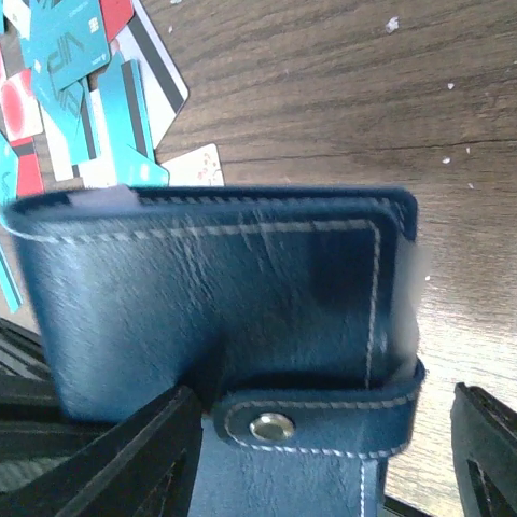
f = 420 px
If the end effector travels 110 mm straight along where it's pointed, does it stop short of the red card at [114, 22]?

Yep.

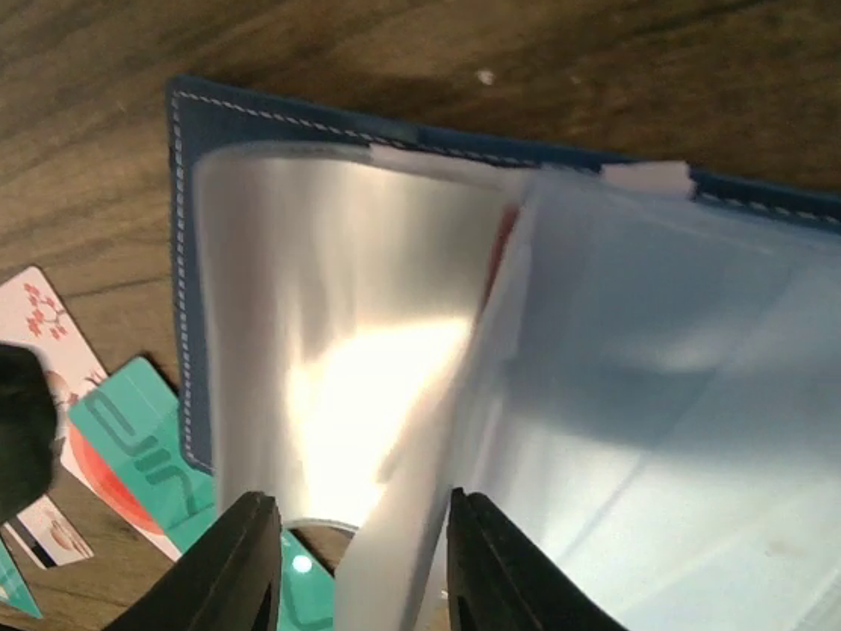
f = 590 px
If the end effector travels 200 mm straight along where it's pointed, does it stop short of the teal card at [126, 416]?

Nope.

